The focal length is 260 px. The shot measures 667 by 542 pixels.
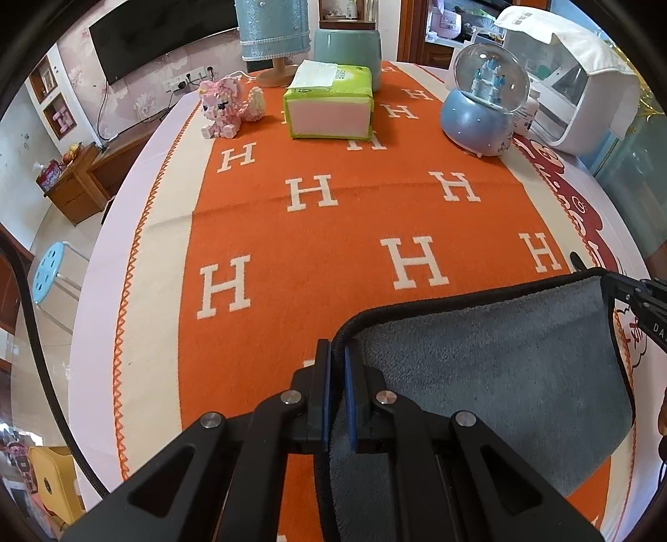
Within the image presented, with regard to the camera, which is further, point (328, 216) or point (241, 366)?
point (328, 216)

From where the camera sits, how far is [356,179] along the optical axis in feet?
0.69

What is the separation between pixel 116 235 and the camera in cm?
19.7

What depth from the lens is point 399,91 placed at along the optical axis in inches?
12.46

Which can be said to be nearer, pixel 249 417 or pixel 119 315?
pixel 249 417

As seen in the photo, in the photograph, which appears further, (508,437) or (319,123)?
(319,123)

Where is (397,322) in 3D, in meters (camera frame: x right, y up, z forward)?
(0.036, -0.022, 0.138)

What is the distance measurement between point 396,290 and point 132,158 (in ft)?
5.84

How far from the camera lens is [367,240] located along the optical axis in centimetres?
18.0

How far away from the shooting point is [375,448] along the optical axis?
62 millimetres

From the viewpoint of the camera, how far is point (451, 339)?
0.13m

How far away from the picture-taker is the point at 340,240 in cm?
18.0

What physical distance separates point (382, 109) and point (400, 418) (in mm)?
344

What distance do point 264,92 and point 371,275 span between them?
0.37 metres

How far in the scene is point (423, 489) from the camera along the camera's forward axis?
40mm

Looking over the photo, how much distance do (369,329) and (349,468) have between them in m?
0.07

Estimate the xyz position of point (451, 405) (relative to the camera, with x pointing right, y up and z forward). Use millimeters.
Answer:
(61, -63, 111)

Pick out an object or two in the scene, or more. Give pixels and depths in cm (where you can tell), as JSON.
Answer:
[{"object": "lamp", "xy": [273, 37]}, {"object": "teal jar", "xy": [348, 45]}, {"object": "blue snow globe", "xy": [483, 109], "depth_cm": 18.5}, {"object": "orange blanket", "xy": [333, 217], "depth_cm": 19.0}, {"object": "green tissue pack", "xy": [329, 104], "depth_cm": 20.3}, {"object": "pink brick cat", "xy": [220, 109], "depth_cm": 22.7}]
